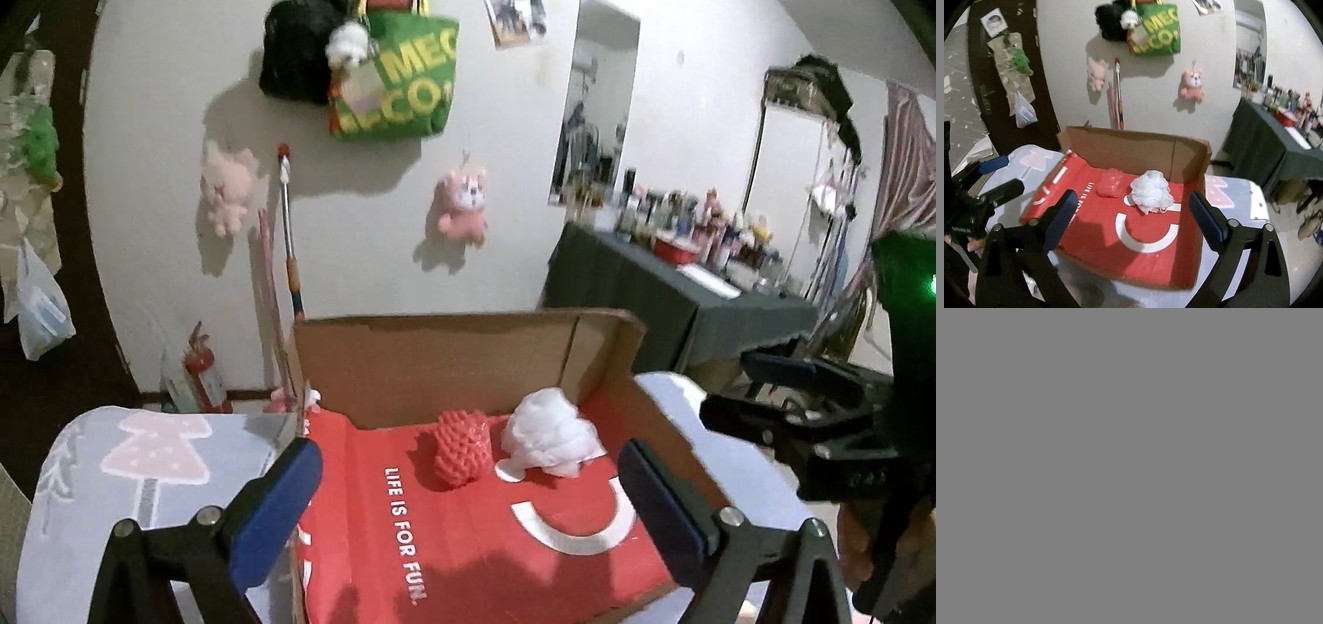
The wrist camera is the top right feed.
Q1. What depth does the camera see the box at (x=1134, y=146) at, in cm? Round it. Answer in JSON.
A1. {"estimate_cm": 33}

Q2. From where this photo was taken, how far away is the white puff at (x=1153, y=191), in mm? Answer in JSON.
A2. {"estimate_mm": 281}

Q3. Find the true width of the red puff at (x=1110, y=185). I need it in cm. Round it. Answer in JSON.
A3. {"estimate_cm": 6}

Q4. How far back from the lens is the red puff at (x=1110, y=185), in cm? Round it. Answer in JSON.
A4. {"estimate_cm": 32}

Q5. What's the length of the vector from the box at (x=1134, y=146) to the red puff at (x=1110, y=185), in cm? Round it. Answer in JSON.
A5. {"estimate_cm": 10}

